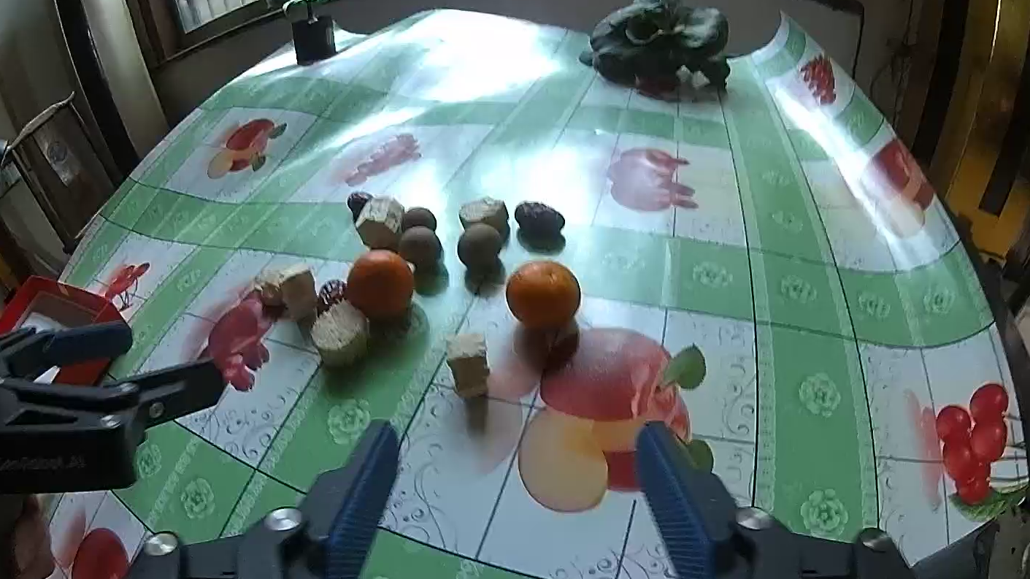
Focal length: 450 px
Can I get the width of the small orange at pixel column 544, row 295? In centimetres, please. A rough figure will do. ~3 cm
What distance separates the small orange at pixel column 544, row 295 from the camera? In centimetres, please. A rough figure will do. ~20 cm
